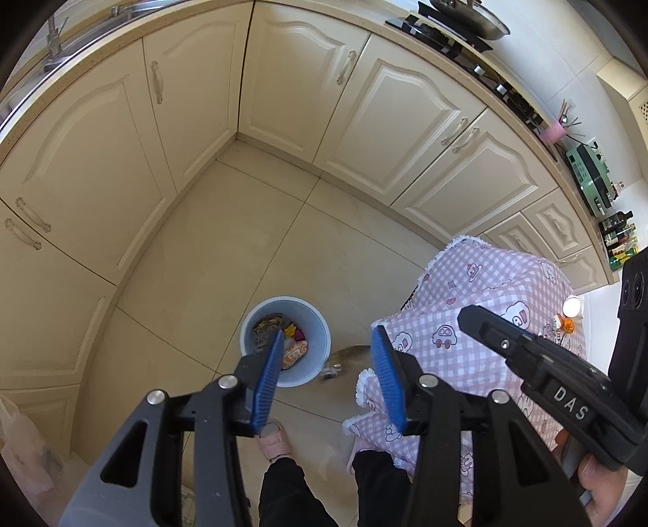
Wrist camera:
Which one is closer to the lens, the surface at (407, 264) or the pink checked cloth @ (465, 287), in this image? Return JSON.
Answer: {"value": "pink checked cloth @ (465, 287)"}
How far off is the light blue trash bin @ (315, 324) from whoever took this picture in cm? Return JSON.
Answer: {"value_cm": 72.3}
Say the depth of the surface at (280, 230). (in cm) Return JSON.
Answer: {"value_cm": 101.6}
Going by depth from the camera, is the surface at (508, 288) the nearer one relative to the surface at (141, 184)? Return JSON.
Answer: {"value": true}
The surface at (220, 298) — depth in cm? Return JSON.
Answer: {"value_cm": 86.2}
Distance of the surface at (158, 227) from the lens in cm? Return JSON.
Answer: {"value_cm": 84.3}
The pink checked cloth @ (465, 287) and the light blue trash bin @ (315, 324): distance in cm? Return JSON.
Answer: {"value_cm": 44.1}
